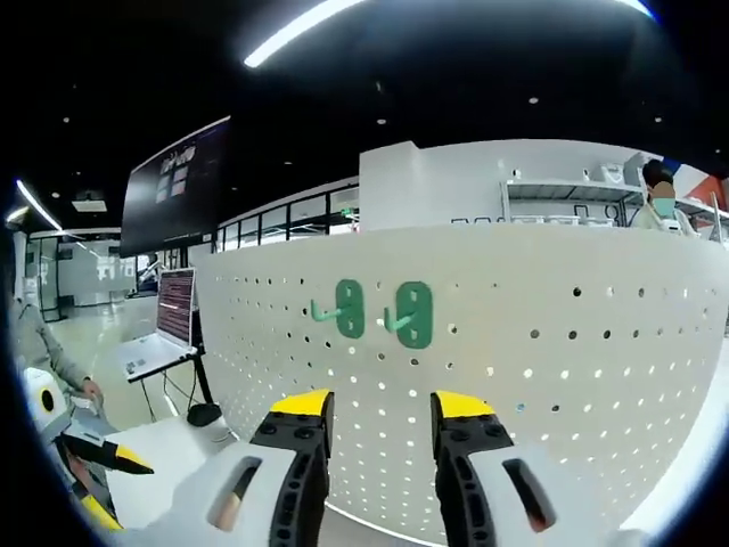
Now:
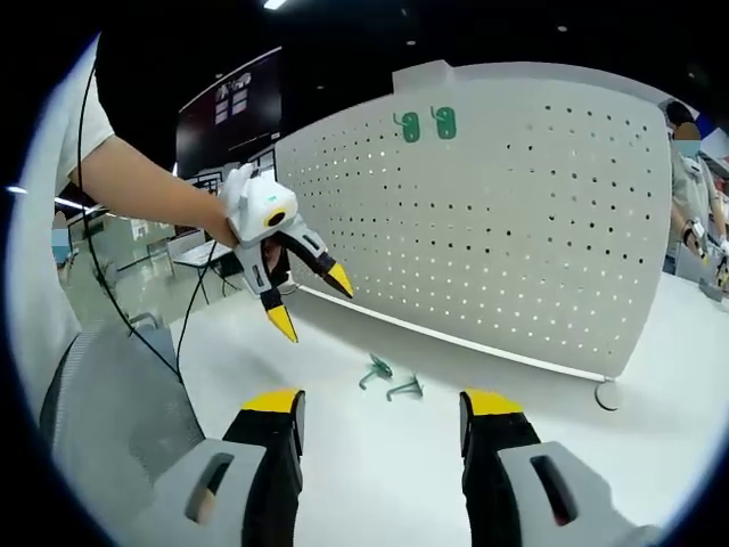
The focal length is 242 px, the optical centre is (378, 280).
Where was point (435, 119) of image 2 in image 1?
[396, 301]
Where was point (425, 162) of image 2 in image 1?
[372, 375]
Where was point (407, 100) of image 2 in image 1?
[347, 251]
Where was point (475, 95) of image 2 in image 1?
[483, 258]
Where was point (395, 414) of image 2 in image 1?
out of view
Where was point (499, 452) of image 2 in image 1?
on the gripper
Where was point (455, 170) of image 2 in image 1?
[422, 399]
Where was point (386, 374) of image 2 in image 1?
out of view
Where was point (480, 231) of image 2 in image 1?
hidden
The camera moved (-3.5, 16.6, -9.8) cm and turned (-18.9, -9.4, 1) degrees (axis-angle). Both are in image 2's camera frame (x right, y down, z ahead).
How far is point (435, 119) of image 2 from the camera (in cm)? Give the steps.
In image 1: (396, 301)
Lens distortion: too large to triangulate
Depth by eye ~ 25.1 cm
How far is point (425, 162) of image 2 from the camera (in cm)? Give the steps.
In image 1: (372, 375)
Lens distortion: too large to triangulate
Depth by eye ~ 28.5 cm
